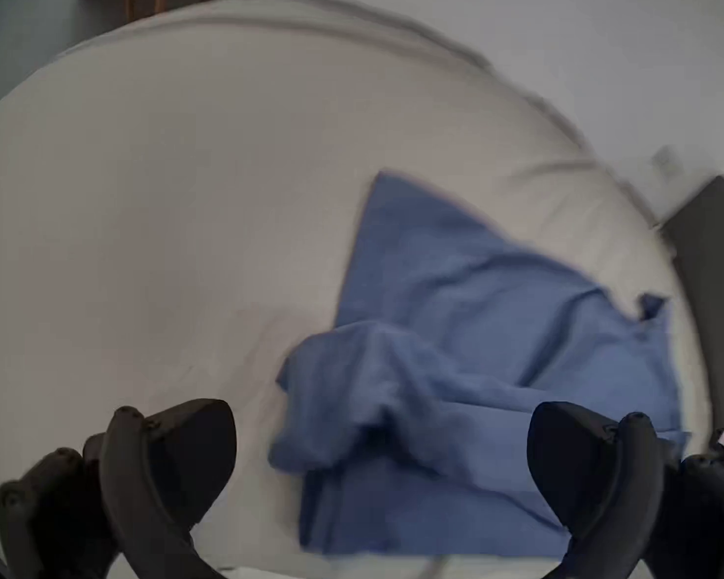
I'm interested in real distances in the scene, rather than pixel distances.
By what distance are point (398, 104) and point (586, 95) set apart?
1.03 metres

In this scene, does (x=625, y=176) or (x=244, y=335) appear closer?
(x=244, y=335)

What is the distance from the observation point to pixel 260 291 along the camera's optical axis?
0.14 meters

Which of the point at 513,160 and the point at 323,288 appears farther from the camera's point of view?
the point at 513,160

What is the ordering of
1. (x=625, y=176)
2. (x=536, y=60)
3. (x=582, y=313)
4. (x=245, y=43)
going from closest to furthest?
(x=582, y=313)
(x=245, y=43)
(x=536, y=60)
(x=625, y=176)

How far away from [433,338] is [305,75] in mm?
305

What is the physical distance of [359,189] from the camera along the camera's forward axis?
0.19m

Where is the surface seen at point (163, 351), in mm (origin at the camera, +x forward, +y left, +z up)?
(108, 93, -30)

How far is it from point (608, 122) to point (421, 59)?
36.02 inches

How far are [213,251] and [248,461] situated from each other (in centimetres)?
10.5

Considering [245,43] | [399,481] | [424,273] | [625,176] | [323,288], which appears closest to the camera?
[399,481]

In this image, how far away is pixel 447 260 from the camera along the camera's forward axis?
0.19m

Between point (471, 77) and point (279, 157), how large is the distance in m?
0.63

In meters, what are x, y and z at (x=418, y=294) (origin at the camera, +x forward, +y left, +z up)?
(0.170, -0.035, -0.003)

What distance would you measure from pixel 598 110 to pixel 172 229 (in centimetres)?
133.3

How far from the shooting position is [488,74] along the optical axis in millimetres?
654

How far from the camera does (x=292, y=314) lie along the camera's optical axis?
139 mm

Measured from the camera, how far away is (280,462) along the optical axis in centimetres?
10.8

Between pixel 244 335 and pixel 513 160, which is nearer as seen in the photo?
pixel 244 335

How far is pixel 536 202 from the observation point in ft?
0.96

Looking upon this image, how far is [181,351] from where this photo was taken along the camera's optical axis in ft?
0.37

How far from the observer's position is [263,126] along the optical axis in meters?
0.19

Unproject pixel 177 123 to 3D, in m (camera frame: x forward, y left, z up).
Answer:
(0.166, 0.151, 0.128)
